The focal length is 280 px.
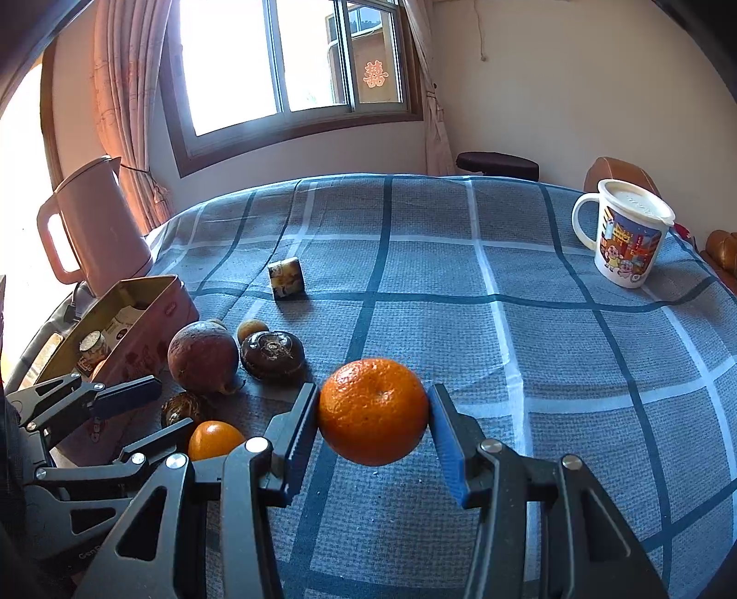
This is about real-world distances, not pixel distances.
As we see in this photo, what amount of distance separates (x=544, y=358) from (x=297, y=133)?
4.858ft

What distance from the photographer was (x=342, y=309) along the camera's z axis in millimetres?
230

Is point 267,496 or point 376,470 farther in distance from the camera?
point 376,470

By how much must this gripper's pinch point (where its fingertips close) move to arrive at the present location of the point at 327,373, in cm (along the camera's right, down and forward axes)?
(-3.0, 0.0, 5.2)

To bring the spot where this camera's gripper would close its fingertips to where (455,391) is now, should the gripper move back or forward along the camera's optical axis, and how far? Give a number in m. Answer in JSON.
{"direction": "forward", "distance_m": 0.032}

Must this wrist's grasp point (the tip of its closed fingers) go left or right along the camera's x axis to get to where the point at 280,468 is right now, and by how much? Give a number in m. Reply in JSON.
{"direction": "left", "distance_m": 0.027}

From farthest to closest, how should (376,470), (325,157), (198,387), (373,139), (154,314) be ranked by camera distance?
(373,139) → (325,157) → (154,314) → (198,387) → (376,470)

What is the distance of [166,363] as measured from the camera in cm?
19.9

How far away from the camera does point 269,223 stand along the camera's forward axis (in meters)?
0.352

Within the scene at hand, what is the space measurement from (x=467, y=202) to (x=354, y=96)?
1661 millimetres

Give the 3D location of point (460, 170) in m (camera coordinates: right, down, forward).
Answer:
(0.748, -1.240, 2.074)

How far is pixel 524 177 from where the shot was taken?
1491 mm

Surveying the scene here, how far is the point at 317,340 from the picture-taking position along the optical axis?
0.673 ft

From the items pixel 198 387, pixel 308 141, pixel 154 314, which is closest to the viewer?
pixel 198 387

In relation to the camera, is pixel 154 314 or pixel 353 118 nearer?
pixel 154 314

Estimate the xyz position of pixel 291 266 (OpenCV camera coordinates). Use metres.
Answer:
(-0.071, -0.045, 0.241)

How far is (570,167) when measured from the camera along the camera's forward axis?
60.36 inches

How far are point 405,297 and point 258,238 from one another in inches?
8.92

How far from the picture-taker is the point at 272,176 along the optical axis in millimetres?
1191

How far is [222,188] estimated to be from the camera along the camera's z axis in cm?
102.3

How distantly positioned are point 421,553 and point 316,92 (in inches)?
72.62

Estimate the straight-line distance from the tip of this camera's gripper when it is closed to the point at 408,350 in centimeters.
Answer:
6.6

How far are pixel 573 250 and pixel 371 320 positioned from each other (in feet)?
0.853

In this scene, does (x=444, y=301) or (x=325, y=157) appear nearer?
(x=444, y=301)

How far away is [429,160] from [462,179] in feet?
6.771

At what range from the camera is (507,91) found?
4.809 ft

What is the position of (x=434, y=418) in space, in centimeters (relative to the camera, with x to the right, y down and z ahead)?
(2.4, 3.9, 10.2)
